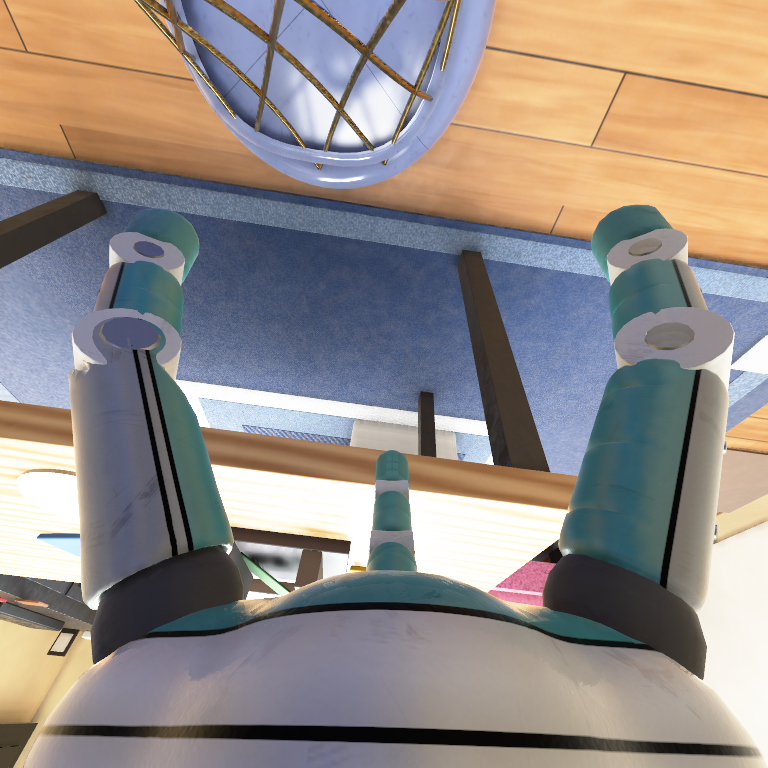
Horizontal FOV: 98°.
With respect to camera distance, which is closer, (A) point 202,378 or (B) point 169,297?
(B) point 169,297

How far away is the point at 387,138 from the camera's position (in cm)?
64.3

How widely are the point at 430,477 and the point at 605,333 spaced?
1038 millimetres

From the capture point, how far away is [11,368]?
1466mm

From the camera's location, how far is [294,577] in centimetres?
60.5

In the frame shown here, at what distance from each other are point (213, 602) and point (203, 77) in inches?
29.62

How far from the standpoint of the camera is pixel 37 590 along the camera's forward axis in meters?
2.088

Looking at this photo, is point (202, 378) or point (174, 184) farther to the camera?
point (202, 378)

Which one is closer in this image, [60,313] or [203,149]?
[203,149]

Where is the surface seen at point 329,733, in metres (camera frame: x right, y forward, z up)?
(-0.004, 0.022, -0.023)

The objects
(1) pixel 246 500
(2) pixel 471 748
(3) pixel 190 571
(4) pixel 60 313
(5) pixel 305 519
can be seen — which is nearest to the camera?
(2) pixel 471 748

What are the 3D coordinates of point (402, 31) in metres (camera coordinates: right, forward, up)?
(0.030, 0.542, 0.574)

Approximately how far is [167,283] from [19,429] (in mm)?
474

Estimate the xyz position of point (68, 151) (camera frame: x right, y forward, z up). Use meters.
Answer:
(-0.829, 0.875, 0.611)

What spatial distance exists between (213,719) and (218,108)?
0.825 metres

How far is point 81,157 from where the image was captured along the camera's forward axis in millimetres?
882

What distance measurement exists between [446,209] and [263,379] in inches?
37.55

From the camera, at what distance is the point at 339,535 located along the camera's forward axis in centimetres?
50.0

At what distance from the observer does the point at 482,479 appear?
40.8 centimetres

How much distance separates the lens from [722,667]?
6.753 ft

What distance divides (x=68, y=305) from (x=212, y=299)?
555 millimetres

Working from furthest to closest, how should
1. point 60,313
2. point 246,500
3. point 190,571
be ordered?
point 60,313 → point 246,500 → point 190,571

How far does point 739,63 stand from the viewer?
0.677 meters
